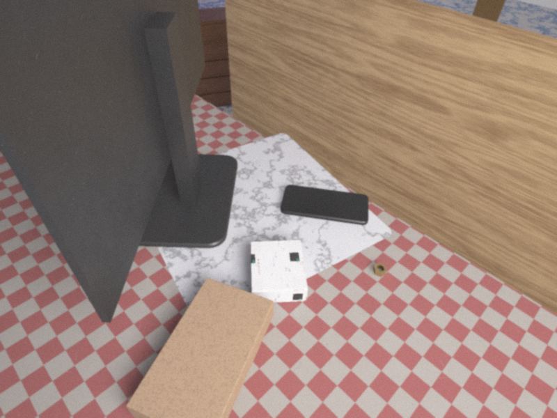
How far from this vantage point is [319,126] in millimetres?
1107

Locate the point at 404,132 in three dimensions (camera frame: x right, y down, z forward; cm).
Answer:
(30.1, -18.2, 91.1)

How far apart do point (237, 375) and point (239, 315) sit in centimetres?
7.0

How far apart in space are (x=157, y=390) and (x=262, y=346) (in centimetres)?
12.7

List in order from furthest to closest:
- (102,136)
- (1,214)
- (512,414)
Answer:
(1,214) > (512,414) > (102,136)

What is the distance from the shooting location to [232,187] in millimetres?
644

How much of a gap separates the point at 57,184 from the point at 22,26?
0.10 m

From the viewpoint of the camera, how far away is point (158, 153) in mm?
492

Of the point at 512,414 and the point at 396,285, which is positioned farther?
the point at 396,285

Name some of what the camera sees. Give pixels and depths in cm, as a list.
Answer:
- box [205, 356]: 41.0 cm
- monitor [110, 132]: 35.1 cm
- nut [379, 267]: 53.9 cm

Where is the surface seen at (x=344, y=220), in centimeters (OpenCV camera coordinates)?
(10.5, 1.8, 59.9)

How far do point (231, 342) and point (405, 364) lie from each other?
20.4 cm

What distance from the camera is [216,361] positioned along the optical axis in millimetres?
406

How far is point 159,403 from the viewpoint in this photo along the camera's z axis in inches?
14.77

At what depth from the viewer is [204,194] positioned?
0.63 m

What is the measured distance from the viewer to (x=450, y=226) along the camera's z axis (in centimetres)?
94.5

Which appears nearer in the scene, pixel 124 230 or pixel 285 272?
pixel 124 230

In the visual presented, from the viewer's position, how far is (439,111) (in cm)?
82.1
